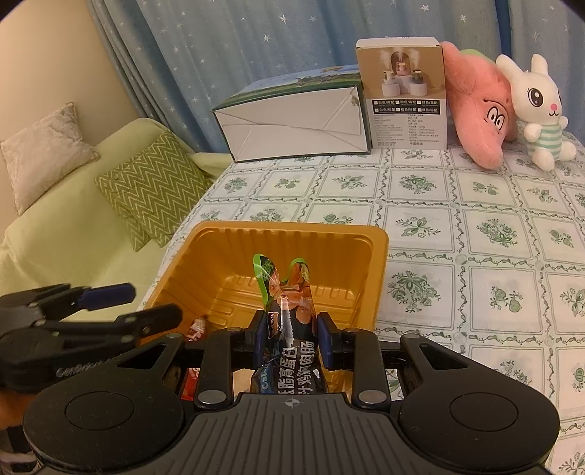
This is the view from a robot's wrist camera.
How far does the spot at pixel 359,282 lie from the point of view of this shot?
255mm.
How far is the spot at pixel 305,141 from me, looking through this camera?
450mm.
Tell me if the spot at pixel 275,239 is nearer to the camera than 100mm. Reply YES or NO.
NO.
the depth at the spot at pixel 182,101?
1080mm.
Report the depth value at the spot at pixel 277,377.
116mm.
